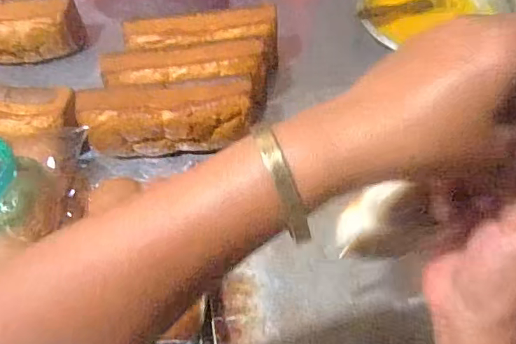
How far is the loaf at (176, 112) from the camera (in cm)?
60.3
